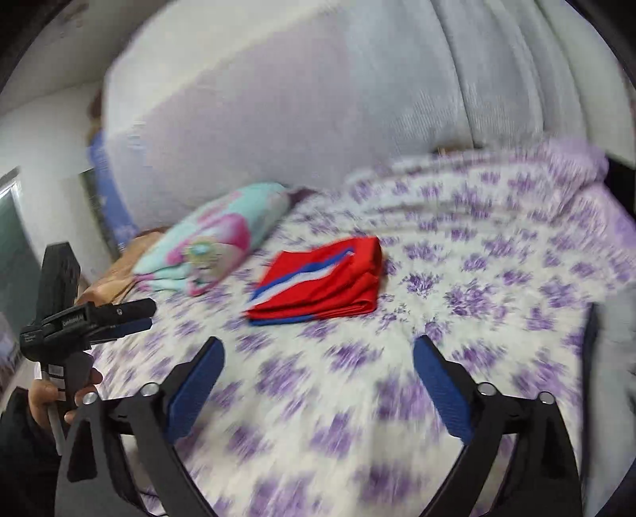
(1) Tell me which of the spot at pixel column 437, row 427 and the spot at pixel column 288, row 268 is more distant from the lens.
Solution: the spot at pixel column 288, row 268
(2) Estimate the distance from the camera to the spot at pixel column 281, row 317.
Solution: 37.1 cm
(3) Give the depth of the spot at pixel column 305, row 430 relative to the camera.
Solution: 21.7 cm
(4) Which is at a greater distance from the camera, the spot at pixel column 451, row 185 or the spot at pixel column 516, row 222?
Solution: the spot at pixel column 451, row 185
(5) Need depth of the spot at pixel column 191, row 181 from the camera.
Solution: 83.0 cm
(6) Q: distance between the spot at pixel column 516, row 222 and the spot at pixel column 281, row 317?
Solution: 50.0 cm
